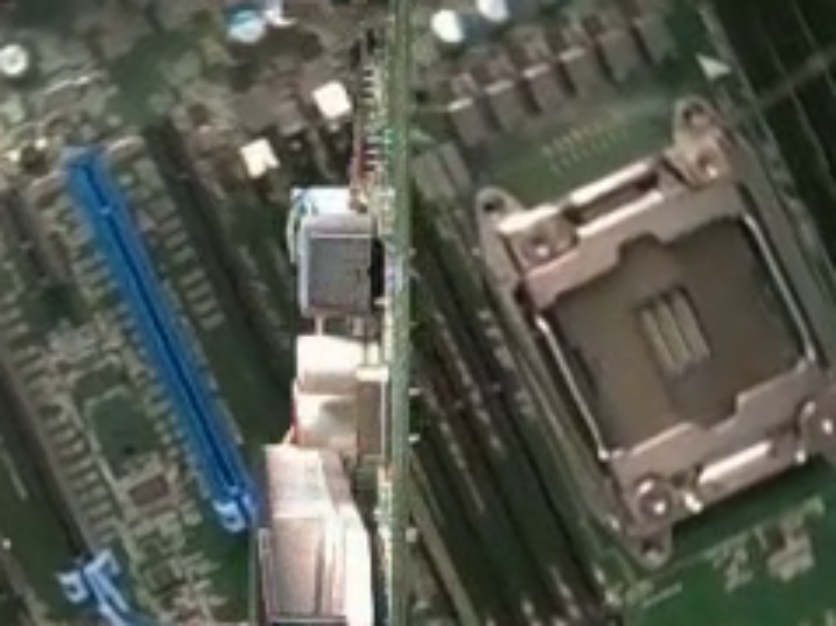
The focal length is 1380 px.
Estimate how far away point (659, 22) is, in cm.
34.1
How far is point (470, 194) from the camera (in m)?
0.344
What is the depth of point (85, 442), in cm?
33.9
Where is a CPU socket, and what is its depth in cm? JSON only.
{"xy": [662, 285], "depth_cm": 34.2}
